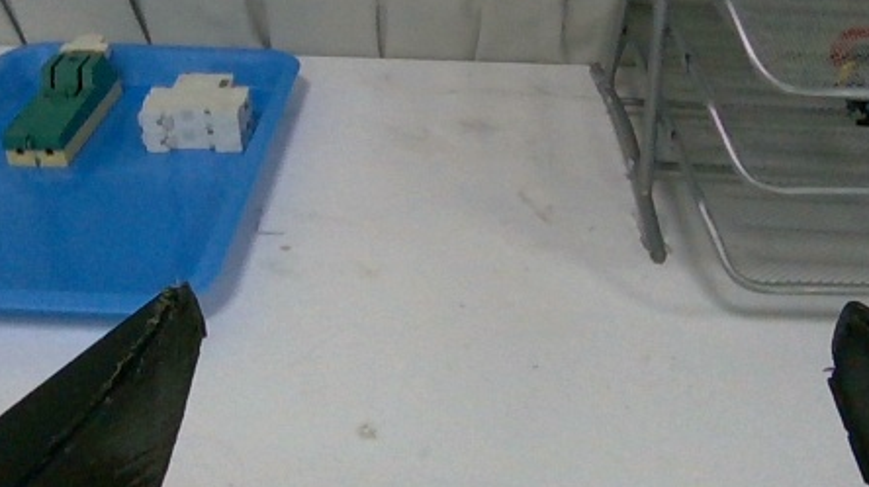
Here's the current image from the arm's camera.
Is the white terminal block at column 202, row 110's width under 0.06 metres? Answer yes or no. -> no
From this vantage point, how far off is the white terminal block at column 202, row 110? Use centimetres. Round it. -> roughly 59 centimetres
